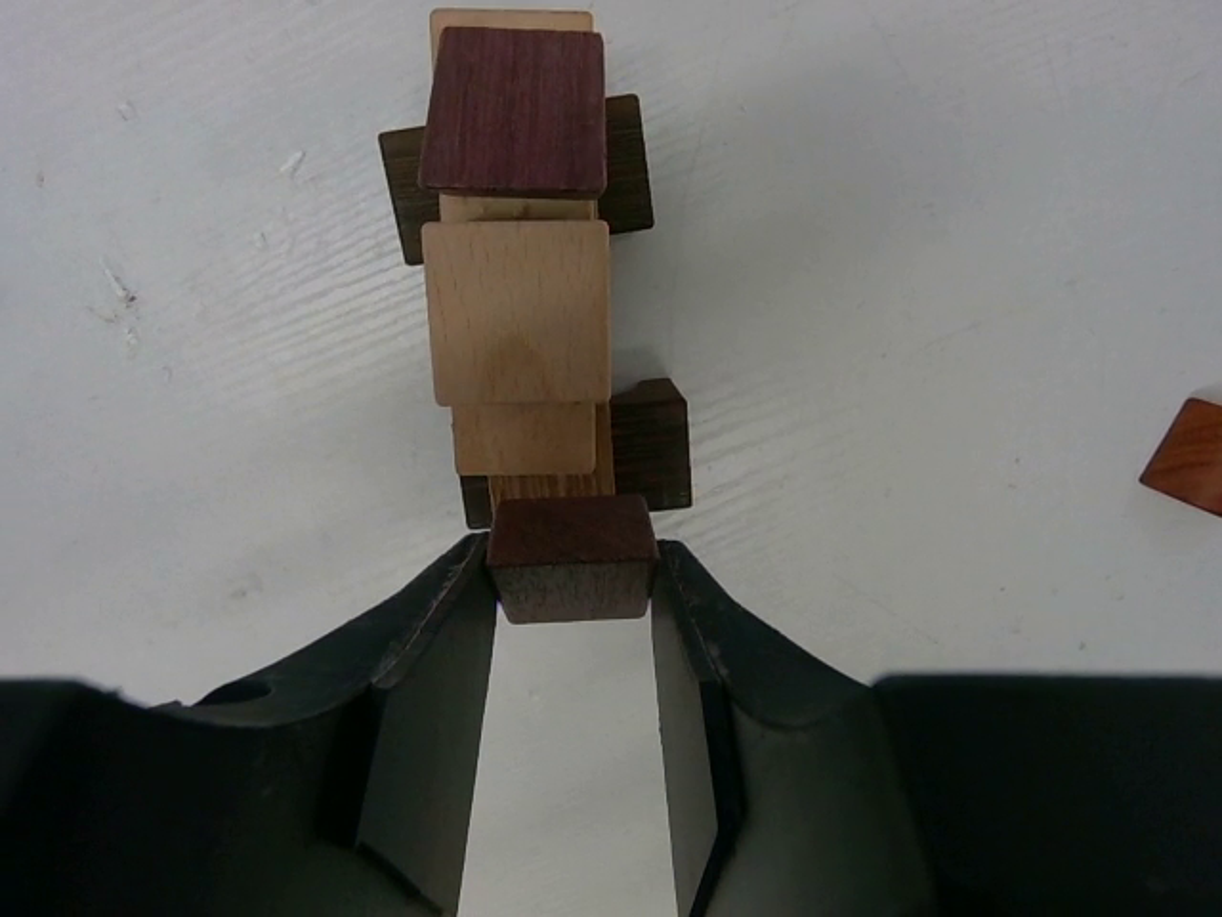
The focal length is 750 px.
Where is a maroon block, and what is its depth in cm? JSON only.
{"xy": [516, 128], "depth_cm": 12.2}
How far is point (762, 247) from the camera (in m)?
0.207
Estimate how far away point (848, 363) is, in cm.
21.8
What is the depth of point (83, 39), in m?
0.183
